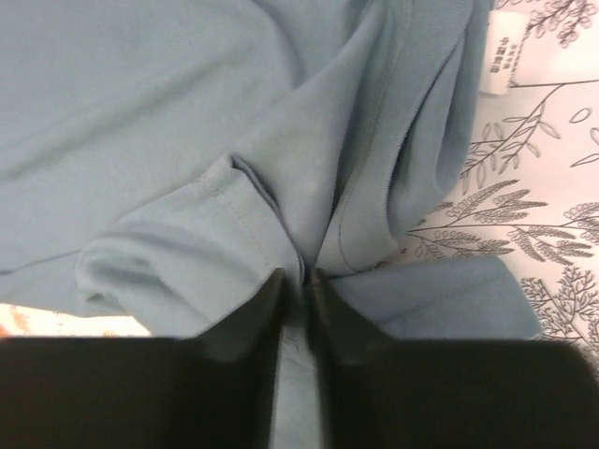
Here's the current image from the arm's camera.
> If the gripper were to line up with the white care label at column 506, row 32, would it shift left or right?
Right, that's it.
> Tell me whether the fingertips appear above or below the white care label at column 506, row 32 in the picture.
In the picture, the fingertips are below the white care label at column 506, row 32.
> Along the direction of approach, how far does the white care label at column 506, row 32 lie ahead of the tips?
Estimated 4.9 cm.
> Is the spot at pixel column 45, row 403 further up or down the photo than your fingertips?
The spot at pixel column 45, row 403 is further down in the photo.
